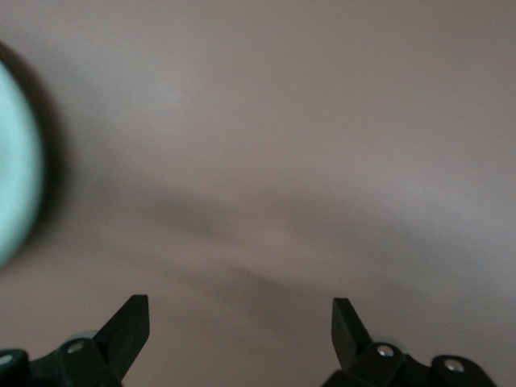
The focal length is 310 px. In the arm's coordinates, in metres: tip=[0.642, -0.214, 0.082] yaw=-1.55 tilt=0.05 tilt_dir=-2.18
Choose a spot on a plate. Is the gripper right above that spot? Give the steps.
Plate: at (14, 161)
Spot straight below the gripper: (243, 261)
Error right in the picture ≈ -0.162 m
Error up in the picture ≈ 0.084 m
Picture right, in the arm's axes = (cos(yaw), sin(yaw)) = (cos(-1.55), sin(-1.55)) = (0.021, -1.000)
Picture up, in the arm's axes = (-sin(yaw), cos(yaw)) = (1.000, 0.021)
Move = error right · picture right + error up · picture up = -0.162 · (0.021, -1.000) + 0.084 · (1.000, 0.021) = (0.081, 0.164) m
Target = tip + move = (0.642, -0.214) + (0.081, 0.164) = (0.723, -0.050) m
Distance to move = √(0.081² + 0.164²) = 0.183 m
Lined up (within 0.02 m)? 0.183 ≥ 0.02, so no
